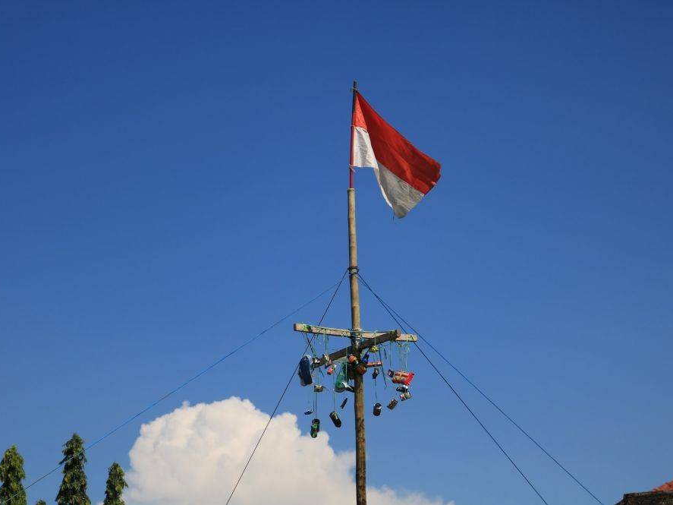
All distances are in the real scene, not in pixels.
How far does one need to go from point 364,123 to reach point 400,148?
47.9 inches

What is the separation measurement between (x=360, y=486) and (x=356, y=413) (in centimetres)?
169

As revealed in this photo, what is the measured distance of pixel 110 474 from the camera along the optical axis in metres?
40.8

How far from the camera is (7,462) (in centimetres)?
3552

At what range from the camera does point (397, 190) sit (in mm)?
22491

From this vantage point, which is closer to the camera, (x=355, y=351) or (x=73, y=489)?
(x=355, y=351)

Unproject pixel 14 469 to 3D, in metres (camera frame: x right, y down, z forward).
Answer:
(-13.85, 9.34, 35.61)

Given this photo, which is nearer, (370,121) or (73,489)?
(370,121)

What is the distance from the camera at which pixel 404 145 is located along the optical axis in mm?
22582

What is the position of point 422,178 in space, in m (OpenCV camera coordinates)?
(2.37, -2.03, 22.40)

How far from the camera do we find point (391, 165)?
887 inches

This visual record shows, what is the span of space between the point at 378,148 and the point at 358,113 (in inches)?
43.9

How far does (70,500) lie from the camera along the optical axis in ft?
130

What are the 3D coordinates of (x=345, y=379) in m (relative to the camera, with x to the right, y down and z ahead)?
(0.22, 3.09, 20.03)

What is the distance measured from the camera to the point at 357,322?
778 inches

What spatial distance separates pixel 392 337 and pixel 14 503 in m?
23.0

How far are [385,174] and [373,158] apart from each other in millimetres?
550

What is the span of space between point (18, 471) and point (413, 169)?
2377cm

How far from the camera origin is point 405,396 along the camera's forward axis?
2033 cm

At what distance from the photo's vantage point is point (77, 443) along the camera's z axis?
4018 cm
